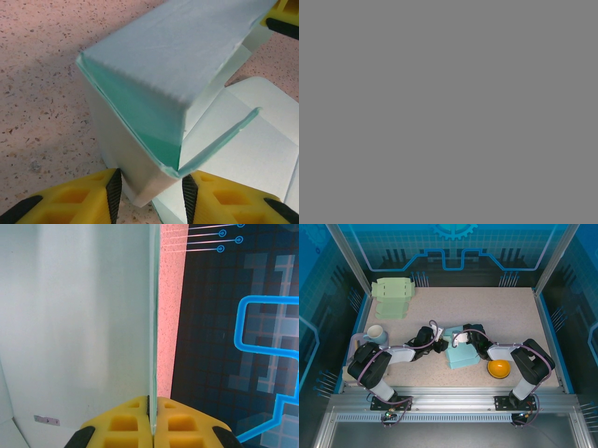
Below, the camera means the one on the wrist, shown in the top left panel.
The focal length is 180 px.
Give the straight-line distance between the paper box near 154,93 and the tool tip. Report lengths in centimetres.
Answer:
about 6.2 centimetres
